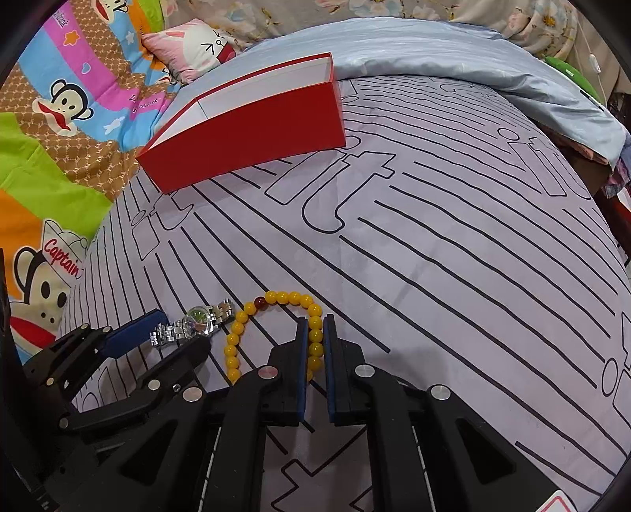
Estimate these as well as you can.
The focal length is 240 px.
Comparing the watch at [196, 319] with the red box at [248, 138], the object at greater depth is the red box.
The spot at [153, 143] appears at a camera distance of 23 cm.
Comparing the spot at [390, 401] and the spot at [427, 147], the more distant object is the spot at [427, 147].
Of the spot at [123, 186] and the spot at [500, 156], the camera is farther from the spot at [123, 186].
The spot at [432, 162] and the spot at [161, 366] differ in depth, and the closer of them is the spot at [161, 366].
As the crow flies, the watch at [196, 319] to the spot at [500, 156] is 27 cm.
